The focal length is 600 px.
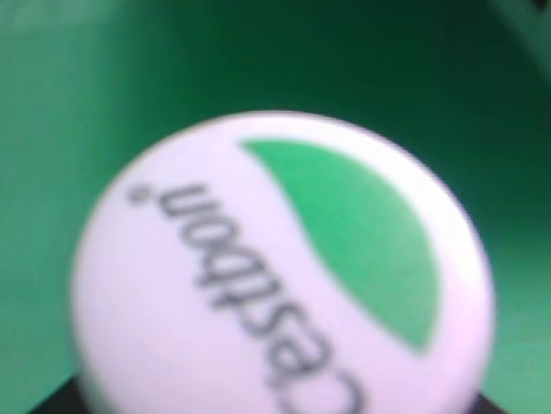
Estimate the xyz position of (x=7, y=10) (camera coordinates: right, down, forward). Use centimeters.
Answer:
(-22.2, -16.3, 49.1)

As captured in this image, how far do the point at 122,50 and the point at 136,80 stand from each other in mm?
38

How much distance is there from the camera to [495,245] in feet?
1.127

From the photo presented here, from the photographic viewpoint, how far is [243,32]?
46.8 centimetres

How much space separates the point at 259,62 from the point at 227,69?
0.98 inches

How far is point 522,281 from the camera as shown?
1.080 ft

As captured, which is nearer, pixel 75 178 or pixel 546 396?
pixel 546 396

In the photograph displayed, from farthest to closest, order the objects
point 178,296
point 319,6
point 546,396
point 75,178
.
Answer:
point 319,6, point 75,178, point 546,396, point 178,296

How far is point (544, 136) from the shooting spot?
0.393 metres

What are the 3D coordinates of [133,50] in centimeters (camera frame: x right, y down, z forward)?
(-10.9, -12.0, 45.7)

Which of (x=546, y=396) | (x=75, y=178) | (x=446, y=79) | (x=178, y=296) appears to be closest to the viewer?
(x=178, y=296)

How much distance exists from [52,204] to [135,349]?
0.342 metres

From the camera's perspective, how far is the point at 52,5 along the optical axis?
494mm

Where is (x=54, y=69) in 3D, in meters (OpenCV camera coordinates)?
(-0.166, -0.103, 0.446)

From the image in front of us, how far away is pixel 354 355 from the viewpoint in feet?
0.171

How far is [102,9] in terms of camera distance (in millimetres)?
491

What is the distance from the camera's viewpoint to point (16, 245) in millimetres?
350

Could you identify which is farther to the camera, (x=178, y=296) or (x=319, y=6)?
(x=319, y=6)

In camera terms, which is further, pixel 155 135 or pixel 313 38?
pixel 313 38

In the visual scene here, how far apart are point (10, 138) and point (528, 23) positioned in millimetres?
375

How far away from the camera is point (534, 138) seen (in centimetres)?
39.2

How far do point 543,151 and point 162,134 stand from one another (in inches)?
9.63

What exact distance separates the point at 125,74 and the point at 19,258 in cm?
16.4
